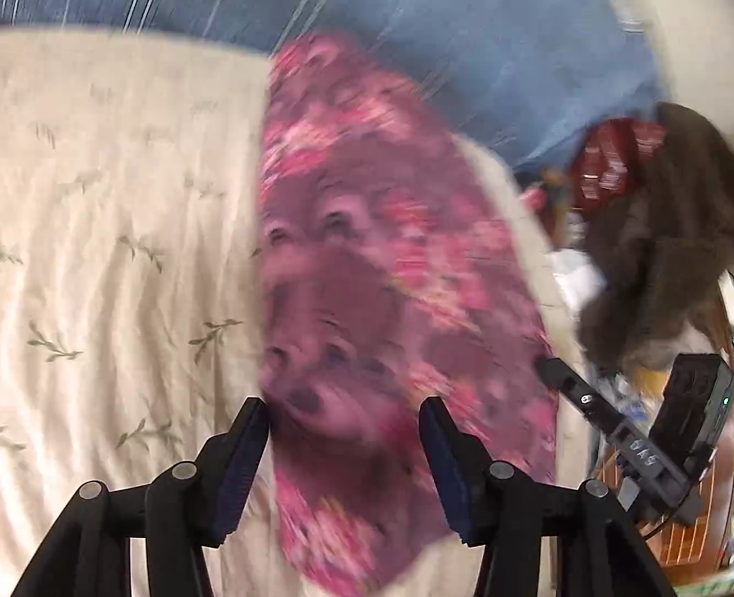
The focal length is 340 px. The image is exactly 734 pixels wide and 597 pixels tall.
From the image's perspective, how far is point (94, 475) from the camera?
0.08 m

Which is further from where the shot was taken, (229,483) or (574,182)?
(574,182)

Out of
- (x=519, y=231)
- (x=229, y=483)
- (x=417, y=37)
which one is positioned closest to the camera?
(x=229, y=483)

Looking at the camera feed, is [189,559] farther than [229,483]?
No

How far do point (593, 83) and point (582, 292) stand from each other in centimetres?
29.8

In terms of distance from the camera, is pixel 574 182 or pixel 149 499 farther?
pixel 574 182

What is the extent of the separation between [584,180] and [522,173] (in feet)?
0.37

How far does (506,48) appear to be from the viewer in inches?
10.39

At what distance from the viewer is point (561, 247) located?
1.461 feet

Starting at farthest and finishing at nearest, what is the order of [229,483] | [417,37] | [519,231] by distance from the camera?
[519,231], [417,37], [229,483]

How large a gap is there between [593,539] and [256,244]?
175 millimetres

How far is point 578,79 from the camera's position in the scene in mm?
292

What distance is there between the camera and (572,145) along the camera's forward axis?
40.8cm

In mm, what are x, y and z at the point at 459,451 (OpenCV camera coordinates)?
(25, 41, 83)

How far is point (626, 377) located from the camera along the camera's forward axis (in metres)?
0.40

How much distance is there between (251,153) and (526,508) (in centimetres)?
20.8

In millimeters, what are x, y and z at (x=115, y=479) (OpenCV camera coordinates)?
(-92, 65, 86)

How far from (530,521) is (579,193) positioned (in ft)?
1.75

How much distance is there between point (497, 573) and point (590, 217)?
1.763ft

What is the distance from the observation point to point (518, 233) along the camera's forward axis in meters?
0.38

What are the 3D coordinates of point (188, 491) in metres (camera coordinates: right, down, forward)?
(-0.040, 0.043, 0.059)

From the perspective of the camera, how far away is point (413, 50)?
26.4 centimetres

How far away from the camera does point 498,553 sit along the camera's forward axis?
0.153ft
